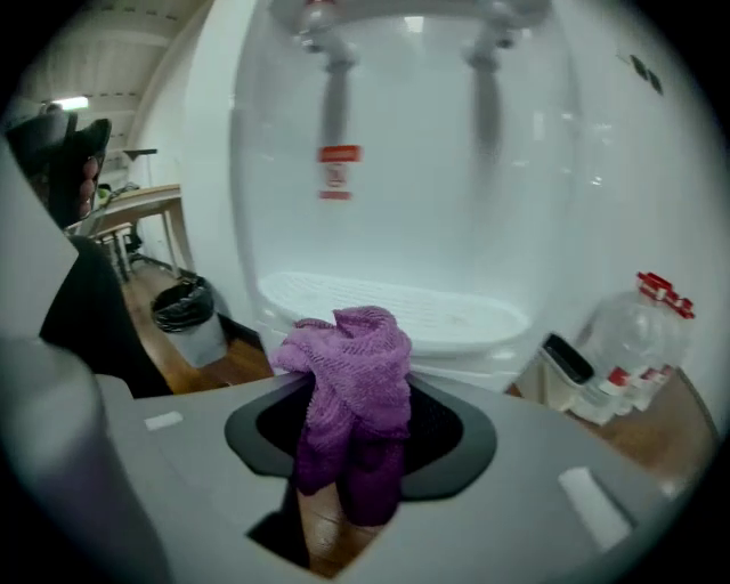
the cloth located at 351,376 camera range = 7.5 centimeters
d(point 298,373, the cloth located at 351,376) = 3.7 centimeters
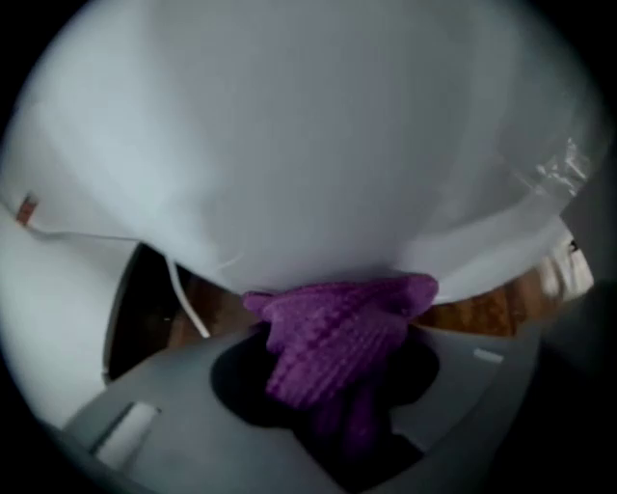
point 267,343 camera range = 7.1 centimeters
d(point 240,337, point 267,343) = 1.5 centimeters
